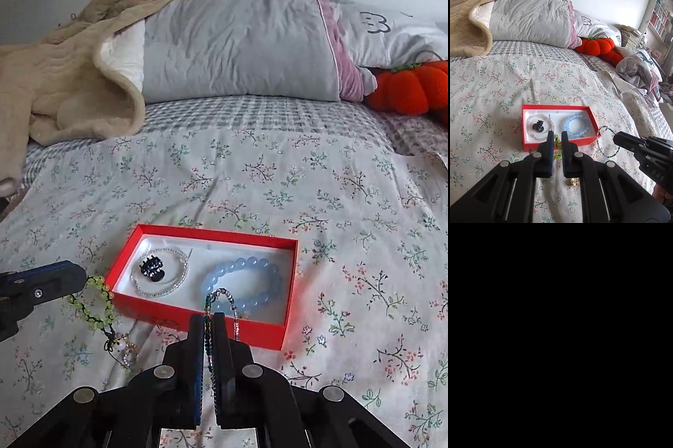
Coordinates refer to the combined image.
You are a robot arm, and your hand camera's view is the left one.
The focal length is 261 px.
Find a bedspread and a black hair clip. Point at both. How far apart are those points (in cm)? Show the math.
Bedspread: pixel (397, 253), depth ≈ 26.0 cm
Black hair clip: pixel (151, 268), depth ≈ 25.9 cm
Gap across the image ≈ 29.1 cm
Depth gap = 26.0 - 25.9 = 0.1 cm
Total distance = sqrt(gap across the image^2 + depth gap^2) = sqrt(29.1^2 + 0.1^2) = 29.1 cm
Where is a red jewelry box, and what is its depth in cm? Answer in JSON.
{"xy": [263, 335], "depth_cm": 20.8}
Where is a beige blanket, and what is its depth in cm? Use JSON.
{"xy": [51, 84], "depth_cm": 70.0}
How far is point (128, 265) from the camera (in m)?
0.272
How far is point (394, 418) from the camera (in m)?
0.153
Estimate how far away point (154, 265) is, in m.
0.260
